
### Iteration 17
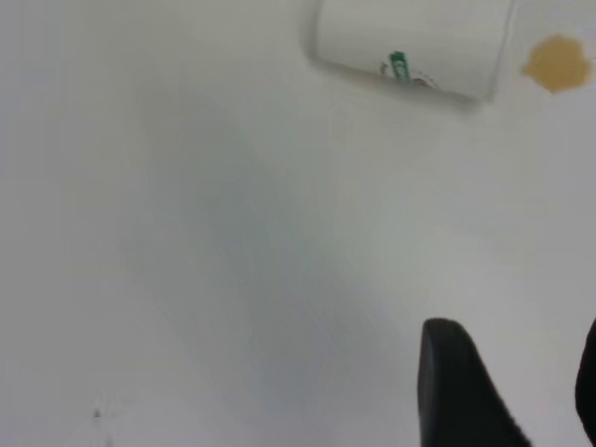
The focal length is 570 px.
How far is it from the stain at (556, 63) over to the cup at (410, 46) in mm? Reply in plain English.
The distance of the stain at (556, 63) from the cup at (410, 46) is about 114 mm.
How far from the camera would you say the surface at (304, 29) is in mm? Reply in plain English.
The camera depth at the surface at (304, 29) is 440 mm.

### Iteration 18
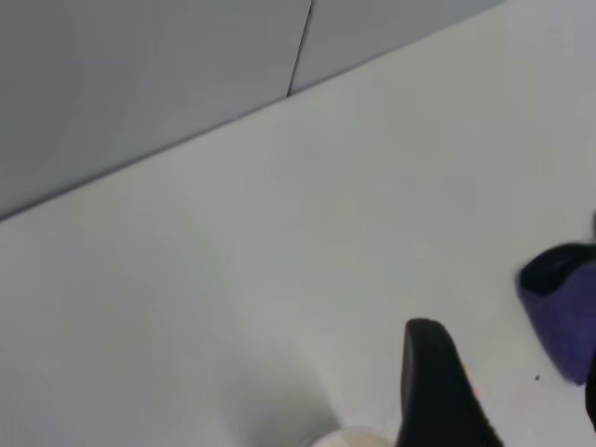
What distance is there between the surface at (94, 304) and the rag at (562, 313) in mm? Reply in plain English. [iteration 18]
The surface at (94, 304) and the rag at (562, 313) sit about 405 mm from each other.
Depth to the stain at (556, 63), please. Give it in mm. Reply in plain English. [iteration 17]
The camera's distance to the stain at (556, 63) comes out to 422 mm.
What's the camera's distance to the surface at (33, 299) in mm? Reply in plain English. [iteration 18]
Relative to the camera, the surface at (33, 299) sits at a depth of 460 mm.
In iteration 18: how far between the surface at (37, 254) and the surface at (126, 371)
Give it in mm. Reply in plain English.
Measured point to point, the surface at (37, 254) and the surface at (126, 371) are 120 mm apart.
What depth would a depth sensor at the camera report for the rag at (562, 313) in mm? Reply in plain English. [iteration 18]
The rag at (562, 313) appears at a camera distance of 516 mm.
